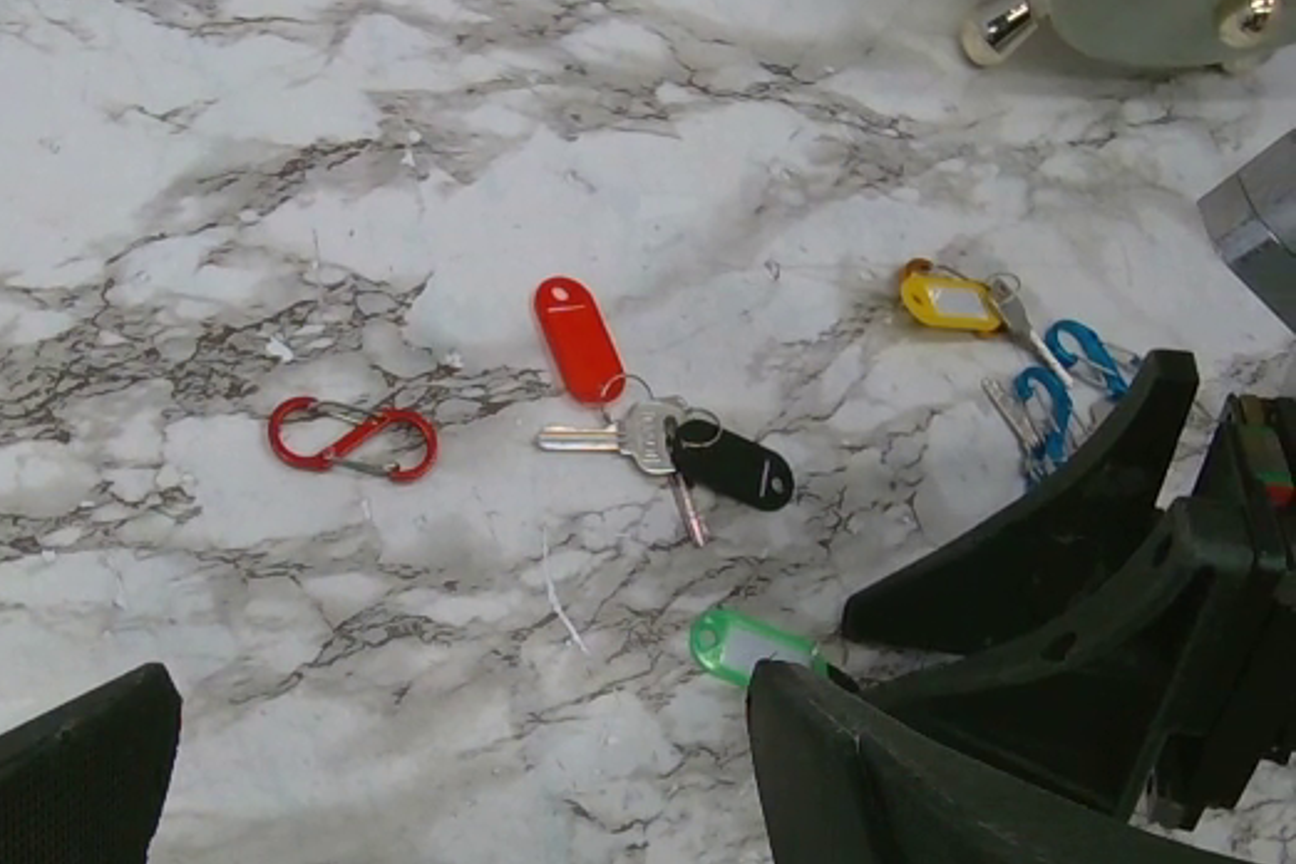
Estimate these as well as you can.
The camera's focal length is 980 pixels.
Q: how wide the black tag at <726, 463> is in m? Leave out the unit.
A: 0.021
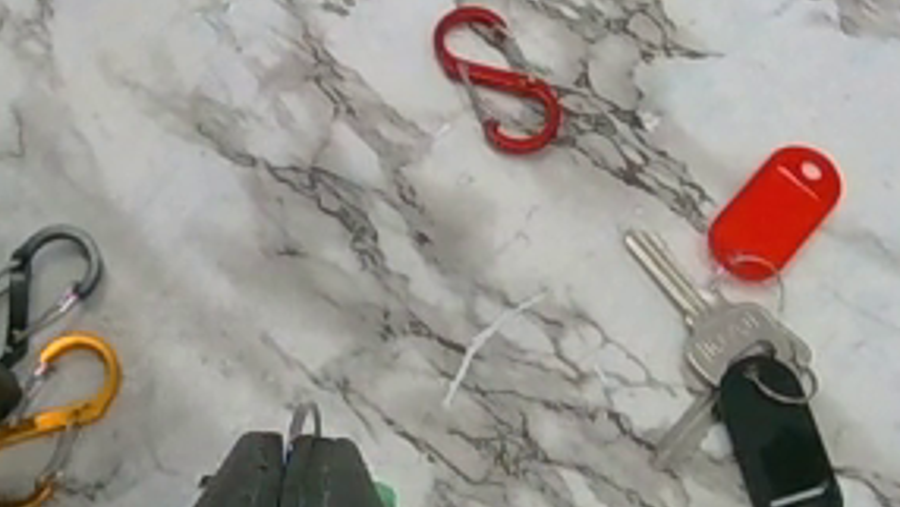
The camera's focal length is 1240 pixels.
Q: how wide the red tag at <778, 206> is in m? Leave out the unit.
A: 0.021
